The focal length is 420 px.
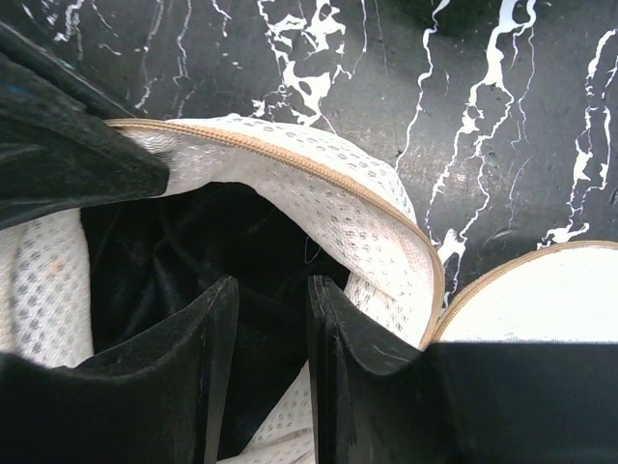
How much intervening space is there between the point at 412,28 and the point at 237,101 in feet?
0.347

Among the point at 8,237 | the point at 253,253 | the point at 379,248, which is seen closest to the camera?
the point at 8,237

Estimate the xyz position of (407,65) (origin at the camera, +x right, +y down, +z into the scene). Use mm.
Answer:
(54, -92, 234)

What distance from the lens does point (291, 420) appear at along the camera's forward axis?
6.78 inches

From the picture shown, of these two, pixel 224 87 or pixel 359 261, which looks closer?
pixel 359 261

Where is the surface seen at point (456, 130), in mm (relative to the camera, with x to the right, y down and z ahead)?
(82, -56, 236)

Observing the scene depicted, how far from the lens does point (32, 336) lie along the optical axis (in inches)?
4.81

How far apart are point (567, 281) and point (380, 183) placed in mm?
115

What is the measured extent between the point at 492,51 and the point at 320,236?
0.165 metres

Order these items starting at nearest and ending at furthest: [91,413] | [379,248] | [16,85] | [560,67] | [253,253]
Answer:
1. [91,413]
2. [16,85]
3. [379,248]
4. [253,253]
5. [560,67]

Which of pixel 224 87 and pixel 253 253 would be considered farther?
pixel 224 87

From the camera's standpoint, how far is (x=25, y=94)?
3.13 inches

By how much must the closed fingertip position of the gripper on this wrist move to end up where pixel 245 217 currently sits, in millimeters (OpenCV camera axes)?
(-16, -26, 46)

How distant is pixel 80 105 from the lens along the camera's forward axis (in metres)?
0.094

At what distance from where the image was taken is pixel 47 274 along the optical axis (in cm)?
12.5

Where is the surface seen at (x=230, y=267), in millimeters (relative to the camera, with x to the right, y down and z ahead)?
(-37, 16, 194)

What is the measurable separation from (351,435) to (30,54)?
0.099 m

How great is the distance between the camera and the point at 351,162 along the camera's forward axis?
0.135 meters

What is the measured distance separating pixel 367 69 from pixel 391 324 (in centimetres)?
14.8

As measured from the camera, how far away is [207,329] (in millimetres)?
106

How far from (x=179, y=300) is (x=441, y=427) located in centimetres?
16.2

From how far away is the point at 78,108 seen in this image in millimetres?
93

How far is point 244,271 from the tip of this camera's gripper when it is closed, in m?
0.048

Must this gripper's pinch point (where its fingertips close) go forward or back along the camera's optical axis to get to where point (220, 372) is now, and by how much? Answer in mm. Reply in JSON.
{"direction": "back", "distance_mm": 21}

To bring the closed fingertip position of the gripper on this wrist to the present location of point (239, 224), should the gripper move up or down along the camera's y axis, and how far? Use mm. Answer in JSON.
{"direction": "up", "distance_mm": 22}

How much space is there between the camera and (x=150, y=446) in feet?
0.204

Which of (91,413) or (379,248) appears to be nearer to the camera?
(91,413)
